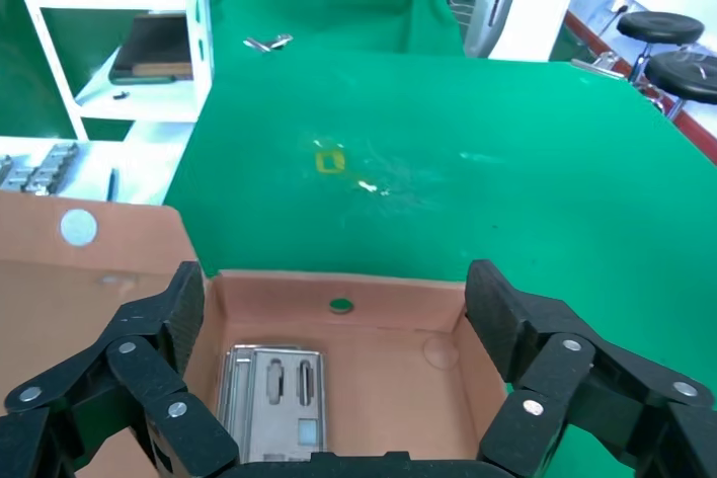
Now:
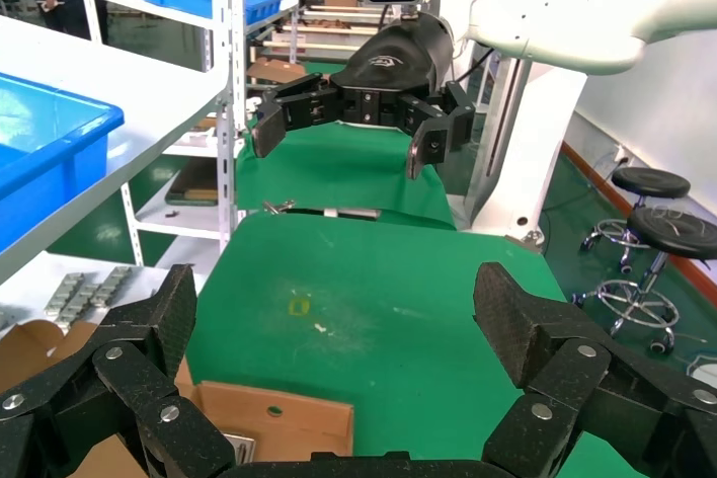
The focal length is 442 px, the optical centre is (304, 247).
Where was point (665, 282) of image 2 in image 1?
hidden
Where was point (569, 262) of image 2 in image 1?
hidden
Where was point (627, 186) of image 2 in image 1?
[635, 33]
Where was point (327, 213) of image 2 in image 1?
hidden
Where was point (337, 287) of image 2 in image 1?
[377, 133]
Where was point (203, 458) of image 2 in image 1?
on the gripper
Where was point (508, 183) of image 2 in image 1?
[514, 33]
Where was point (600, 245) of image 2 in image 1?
hidden
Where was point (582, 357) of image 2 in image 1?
on the gripper
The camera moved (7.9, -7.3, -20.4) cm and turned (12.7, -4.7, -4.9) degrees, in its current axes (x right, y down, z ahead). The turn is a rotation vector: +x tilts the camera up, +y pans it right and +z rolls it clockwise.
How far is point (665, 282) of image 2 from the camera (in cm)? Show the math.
Match in image 1: hidden, so can't triangulate
Depth ≈ 214.8 cm
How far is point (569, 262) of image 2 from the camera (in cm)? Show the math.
Match in image 1: hidden, so can't triangulate
Depth ≈ 221.8 cm
